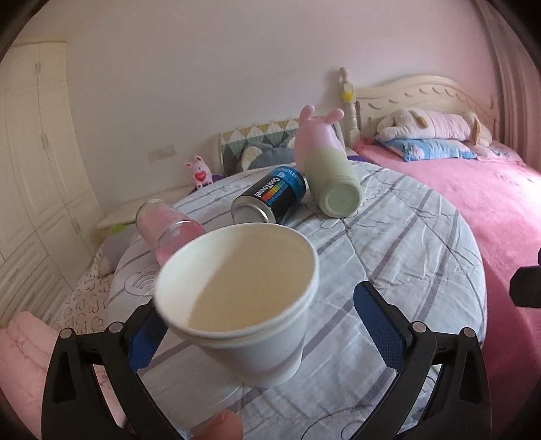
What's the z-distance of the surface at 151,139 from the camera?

about 125.5 cm

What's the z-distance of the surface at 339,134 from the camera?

about 101.9 cm

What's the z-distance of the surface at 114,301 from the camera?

about 19.4 cm

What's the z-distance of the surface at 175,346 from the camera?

about 14.0 cm

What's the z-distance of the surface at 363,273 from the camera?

about 17.3 cm

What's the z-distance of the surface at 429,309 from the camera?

about 11.7 cm

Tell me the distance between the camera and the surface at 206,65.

about 98.3 cm

